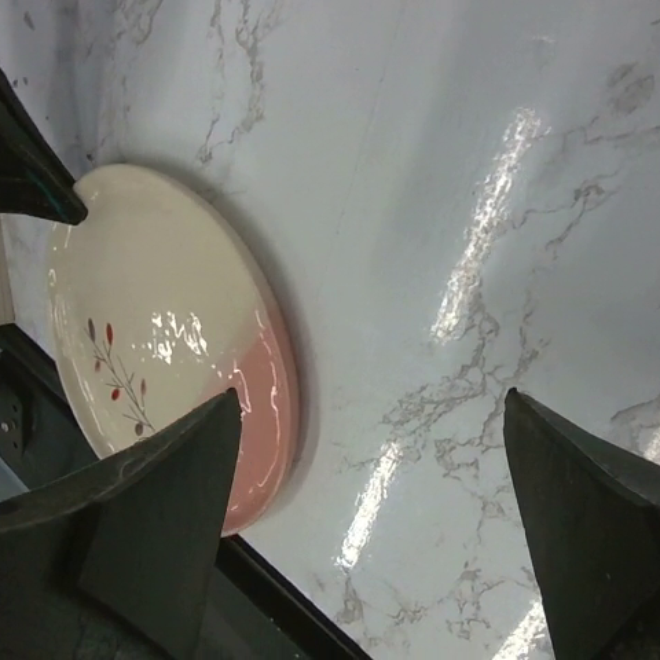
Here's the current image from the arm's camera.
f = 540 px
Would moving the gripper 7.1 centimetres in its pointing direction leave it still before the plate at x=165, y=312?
Yep.
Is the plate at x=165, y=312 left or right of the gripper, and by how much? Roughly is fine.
Left: 11 centimetres.
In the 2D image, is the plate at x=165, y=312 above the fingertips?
Yep.
